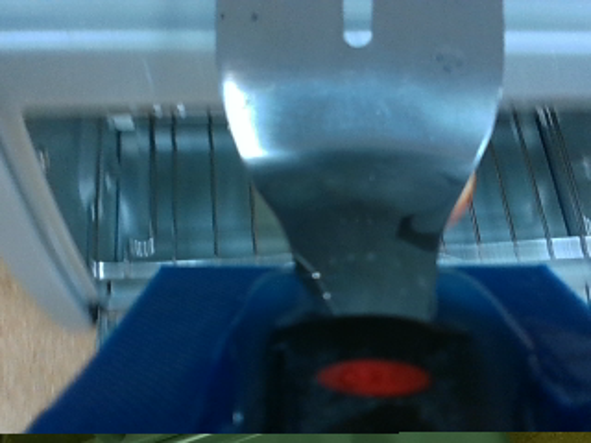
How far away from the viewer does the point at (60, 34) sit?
approx. 16.1 centimeters
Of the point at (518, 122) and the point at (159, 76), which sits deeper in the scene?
the point at (518, 122)
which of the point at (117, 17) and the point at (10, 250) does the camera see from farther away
the point at (10, 250)
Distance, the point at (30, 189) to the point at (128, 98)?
approx. 5.3 centimeters
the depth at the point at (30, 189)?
approx. 19.7 centimeters
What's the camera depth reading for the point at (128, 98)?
approx. 17.5 centimeters
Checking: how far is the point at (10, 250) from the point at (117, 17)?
approx. 10.5 centimeters
